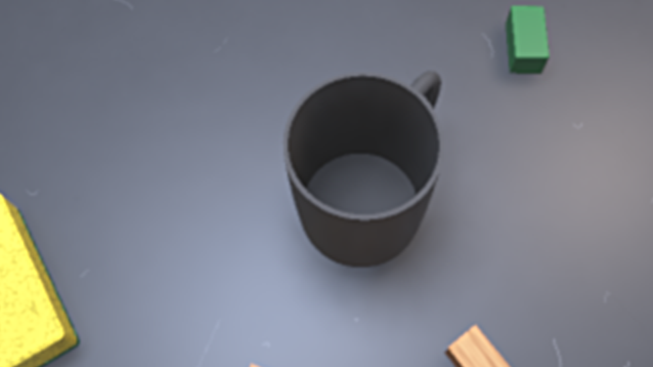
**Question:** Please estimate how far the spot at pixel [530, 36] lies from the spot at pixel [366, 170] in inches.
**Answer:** 6 inches

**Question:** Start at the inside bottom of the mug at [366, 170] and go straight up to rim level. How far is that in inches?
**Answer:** 4 inches

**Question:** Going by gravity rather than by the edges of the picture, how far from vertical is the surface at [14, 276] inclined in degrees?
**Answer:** 90 deg

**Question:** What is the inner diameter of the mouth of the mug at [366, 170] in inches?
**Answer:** 3 inches

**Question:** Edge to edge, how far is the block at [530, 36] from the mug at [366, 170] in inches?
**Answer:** 3 inches

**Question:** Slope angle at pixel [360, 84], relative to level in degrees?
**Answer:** 88 deg

